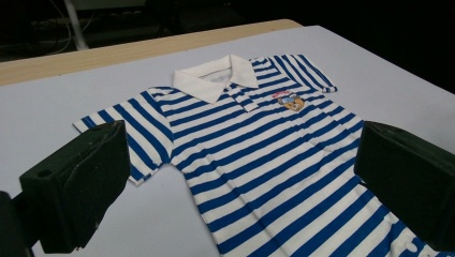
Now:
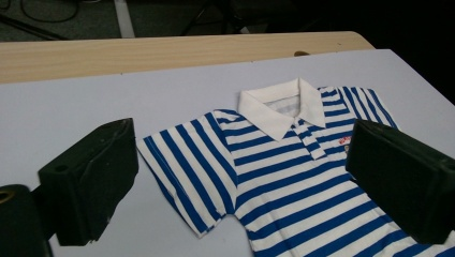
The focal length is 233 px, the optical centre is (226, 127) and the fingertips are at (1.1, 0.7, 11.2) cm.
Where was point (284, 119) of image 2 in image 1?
[217, 85]
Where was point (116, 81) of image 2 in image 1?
[55, 81]
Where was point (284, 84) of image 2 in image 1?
[216, 60]
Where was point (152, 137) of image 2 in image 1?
[90, 116]
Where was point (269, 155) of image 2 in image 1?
[204, 115]
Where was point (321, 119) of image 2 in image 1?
[253, 82]
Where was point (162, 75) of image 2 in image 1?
[99, 71]
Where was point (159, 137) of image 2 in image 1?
[97, 116]
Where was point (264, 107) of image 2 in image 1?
[197, 79]
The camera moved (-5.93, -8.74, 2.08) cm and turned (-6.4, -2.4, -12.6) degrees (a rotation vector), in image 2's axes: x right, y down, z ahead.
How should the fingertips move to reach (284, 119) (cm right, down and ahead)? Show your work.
Same point in image 1: (217, 85)
Lens distortion: small
Without the rotation = (217, 85) rotated by (6.4, 2.4, 12.6) degrees = (239, 58)
Shift in y = 58 - 119 = -61 px
Pixels from centre = 58 - 127 = -69 px
Depth = (focal length × move down - pixels from centre × move ahead) / shift = (233 × (-8.74) - (-69) × 2.08) / (-61) = (-2036.42 - (-143.52)) / (-61) = -1892.9 / (-61) = 31.0 cm
Right of the camera = (x - centre x) × depth / focal length = (284 - 226) × 31.0 / 233 = 7.7 cm
Down from the camera = (y - centre y) × depth / focal length = (119 - 127) × 31.0 / 233 = -1.1 cm
Offset = (right, down, depth) - fingertips = (7.7, -1.1, 31.0) - (1.1, 0.7, 11.2) = (6.6, -1.8, 19.8) cm
Between the fingers? no
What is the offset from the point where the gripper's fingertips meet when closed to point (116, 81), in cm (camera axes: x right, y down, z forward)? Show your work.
Same point in image 1: (55, 81)
Lens distortion: small
Without the rotation = (55, 81) rotated by (6.4, 2.4, 12.6) degrees = (80, 19)
Shift in y = 19 - 81 = -62 px
Pixels from centre = 19 - 127 = -108 px
Depth = (focal length × move down - pixels from centre × move ahead) / shift = (233 × (-8.74) - (-108) × 2.08) / (-62) = (-2036.42 - (-224.64)) / (-62) = -1811.78 / (-62) = 29.2 cm
Right of the camera ≈ -13.9 cm
Down from the camera ≈ -5.9 cm
Offset = (right, down, depth) - fingertips = (-13.9, -5.9, 29.2) - (1.1, 0.7, 11.2) = (-15.0, -6.6, 18.0) cm
Between the fingers? no
